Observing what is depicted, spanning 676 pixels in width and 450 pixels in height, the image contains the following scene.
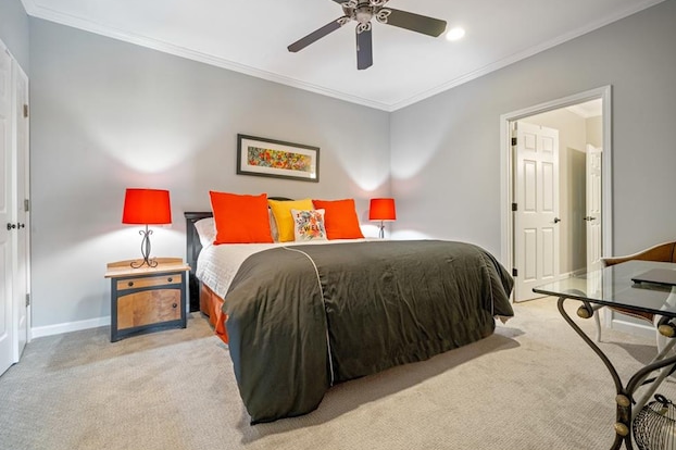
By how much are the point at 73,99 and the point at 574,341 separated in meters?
4.49

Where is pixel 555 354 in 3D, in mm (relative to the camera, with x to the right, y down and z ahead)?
(1479, 881, 2088)

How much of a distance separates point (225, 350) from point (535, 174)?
12.4 ft

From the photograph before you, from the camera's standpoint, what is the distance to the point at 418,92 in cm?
425

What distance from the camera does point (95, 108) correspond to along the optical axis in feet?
8.91

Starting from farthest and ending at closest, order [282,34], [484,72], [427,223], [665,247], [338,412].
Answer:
1. [427,223]
2. [484,72]
3. [282,34]
4. [665,247]
5. [338,412]

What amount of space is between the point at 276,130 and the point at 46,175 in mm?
2159

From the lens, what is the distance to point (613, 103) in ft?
8.58

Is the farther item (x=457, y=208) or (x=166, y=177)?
(x=457, y=208)

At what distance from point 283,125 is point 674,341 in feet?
12.0

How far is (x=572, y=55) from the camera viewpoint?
2.86 metres

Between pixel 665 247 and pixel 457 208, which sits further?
pixel 457 208

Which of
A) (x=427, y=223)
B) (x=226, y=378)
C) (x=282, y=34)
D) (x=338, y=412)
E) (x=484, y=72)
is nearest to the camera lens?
(x=338, y=412)

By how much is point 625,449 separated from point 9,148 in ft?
12.0

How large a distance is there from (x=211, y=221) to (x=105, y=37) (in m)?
1.87

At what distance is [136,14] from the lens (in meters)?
2.58

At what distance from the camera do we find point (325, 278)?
1.60m

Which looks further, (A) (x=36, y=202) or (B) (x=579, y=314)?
(A) (x=36, y=202)

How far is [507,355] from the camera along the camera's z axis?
6.82 feet

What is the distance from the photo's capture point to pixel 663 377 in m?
1.26

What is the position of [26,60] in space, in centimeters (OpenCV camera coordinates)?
(-245, -130, 243)

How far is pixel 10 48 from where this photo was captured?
2.09 metres

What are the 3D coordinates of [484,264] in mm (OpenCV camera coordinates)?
(1089, 295, 2290)
